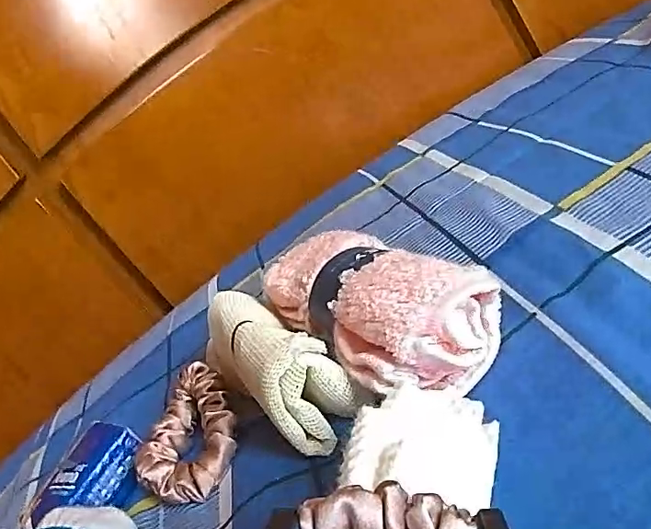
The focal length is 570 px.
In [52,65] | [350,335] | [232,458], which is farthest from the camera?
[52,65]

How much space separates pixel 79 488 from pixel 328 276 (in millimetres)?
155

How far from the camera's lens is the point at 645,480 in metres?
0.11

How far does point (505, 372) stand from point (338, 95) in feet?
1.06

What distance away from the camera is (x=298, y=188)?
456 millimetres

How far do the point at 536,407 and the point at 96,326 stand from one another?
40.1cm

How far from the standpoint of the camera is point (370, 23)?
42.4 centimetres

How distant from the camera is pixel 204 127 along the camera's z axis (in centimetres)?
42.7

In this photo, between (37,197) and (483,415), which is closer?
(483,415)

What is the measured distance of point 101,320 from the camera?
1.497 feet

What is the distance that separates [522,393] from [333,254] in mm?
101

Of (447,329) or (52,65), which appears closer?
(447,329)

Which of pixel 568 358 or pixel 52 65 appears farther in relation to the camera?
pixel 52 65

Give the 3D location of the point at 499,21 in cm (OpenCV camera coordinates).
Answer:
(14.1, -21.4, 43.8)

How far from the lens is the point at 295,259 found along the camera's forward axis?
0.25 m

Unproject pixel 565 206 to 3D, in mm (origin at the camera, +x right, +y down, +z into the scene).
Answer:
(100, -27, 224)

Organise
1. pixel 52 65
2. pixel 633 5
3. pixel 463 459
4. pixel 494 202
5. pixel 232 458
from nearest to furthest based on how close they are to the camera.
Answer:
1. pixel 463 459
2. pixel 232 458
3. pixel 494 202
4. pixel 52 65
5. pixel 633 5

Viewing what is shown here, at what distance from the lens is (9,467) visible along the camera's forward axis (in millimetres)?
417

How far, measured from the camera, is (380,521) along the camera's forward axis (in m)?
0.10

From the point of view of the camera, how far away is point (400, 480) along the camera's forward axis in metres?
0.12

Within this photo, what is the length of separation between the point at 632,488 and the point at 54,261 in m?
0.44

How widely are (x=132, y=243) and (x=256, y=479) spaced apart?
0.29m

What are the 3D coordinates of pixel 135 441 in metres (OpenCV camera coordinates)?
(-0.095, 0.083, 0.257)
